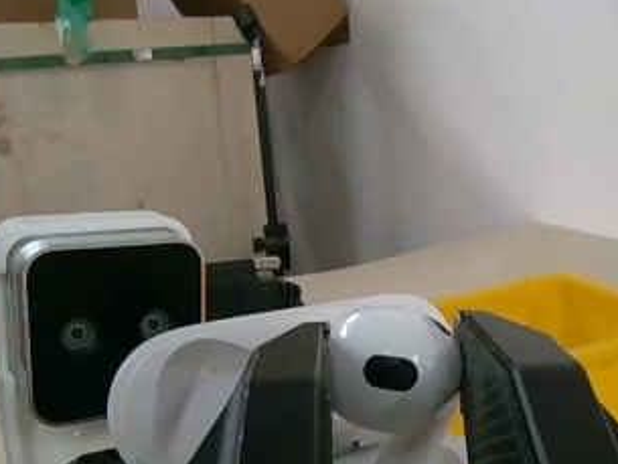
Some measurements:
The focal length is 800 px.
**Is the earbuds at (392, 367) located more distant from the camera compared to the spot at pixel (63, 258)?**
nope

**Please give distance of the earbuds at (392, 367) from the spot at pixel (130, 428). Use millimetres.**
About 49 mm.

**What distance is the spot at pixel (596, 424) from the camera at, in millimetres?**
It's about 68 mm away.

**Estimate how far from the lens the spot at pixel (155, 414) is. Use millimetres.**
Roughly 122 mm.

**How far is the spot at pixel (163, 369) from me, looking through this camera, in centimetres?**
Around 12.3 cm.

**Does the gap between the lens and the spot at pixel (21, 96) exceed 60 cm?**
yep

